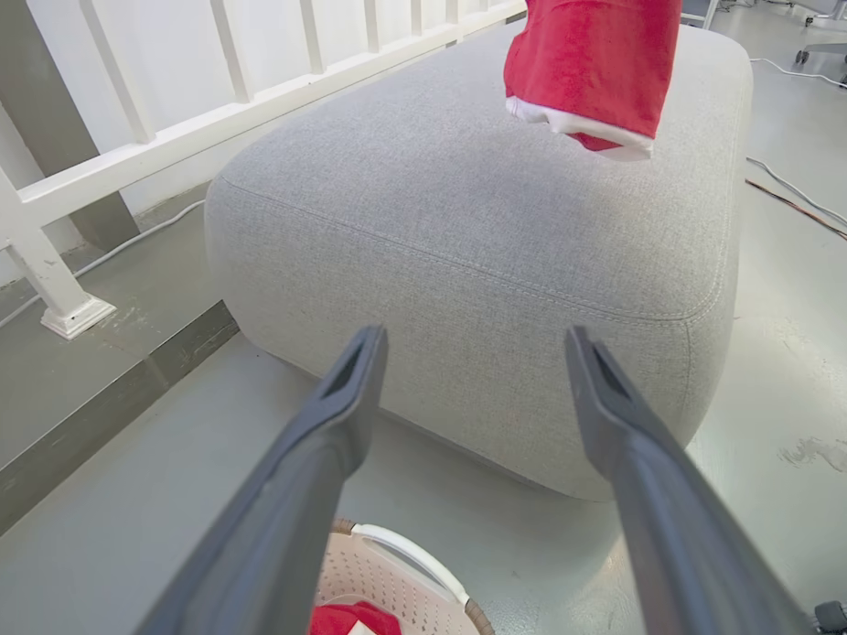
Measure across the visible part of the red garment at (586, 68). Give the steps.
Physical size ≈ 11.9 cm
Edges: (508, 56), (668, 82)
Size in pixels = √((668 − 508)² + (82 − 56)²) = 162 px
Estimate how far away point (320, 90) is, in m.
0.880
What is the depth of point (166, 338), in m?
0.614
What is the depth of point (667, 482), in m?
0.067
